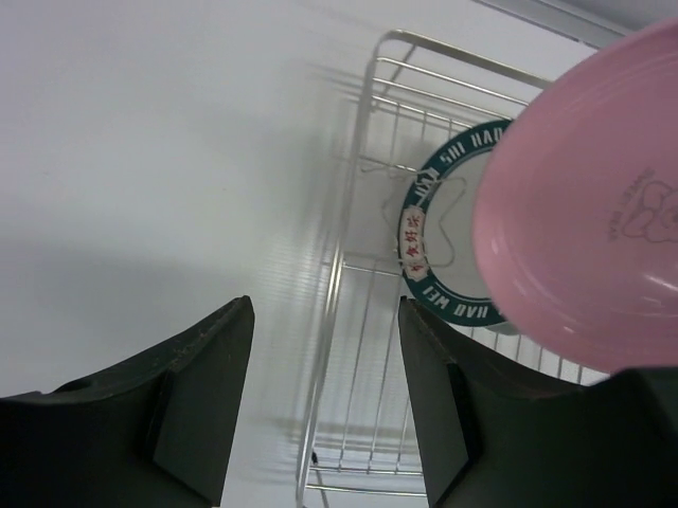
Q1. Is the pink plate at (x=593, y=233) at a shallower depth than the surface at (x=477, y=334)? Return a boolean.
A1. true

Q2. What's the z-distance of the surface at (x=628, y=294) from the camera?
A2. 23.1 cm

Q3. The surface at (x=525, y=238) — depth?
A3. 22.4 cm

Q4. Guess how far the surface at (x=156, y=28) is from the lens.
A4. 37.7 cm

